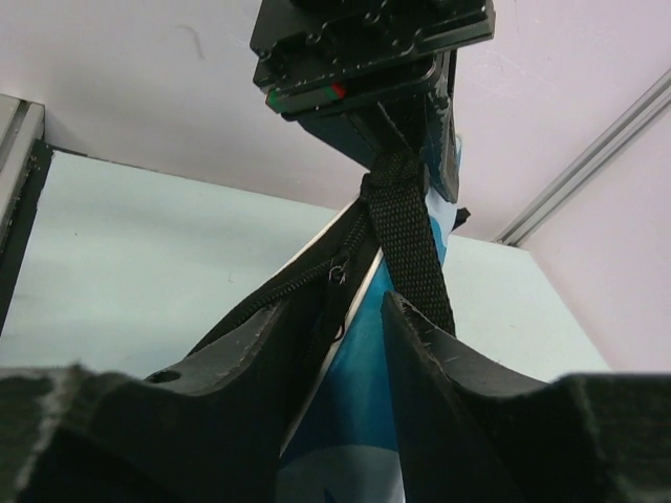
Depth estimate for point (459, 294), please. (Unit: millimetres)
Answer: Close to 534 mm.
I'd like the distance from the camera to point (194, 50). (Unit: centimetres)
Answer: I'd estimate 40.5 cm.
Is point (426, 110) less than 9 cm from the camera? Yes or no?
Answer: No.
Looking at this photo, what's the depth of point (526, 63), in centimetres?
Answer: Roughly 50.5 cm from the viewpoint.
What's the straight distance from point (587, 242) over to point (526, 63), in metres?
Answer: Somewhere around 0.302 m.
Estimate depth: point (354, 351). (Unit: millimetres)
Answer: Roughly 133 mm.
